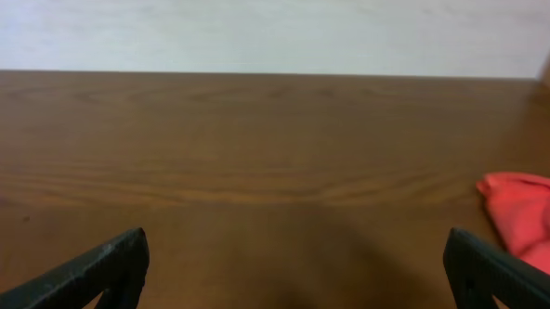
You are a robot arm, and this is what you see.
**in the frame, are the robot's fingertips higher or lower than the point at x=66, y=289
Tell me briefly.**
The robot's fingertips are higher in the frame.

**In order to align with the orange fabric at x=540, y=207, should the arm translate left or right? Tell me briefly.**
Right, as far as I can tell.

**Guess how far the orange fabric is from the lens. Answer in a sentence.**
It's roughly 30.6 cm from the lens.

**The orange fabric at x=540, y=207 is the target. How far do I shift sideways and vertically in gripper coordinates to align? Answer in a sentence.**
The gripper should go 25.1 cm to the right and 11.7 cm down.

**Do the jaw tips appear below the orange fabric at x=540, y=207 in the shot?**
Yes.

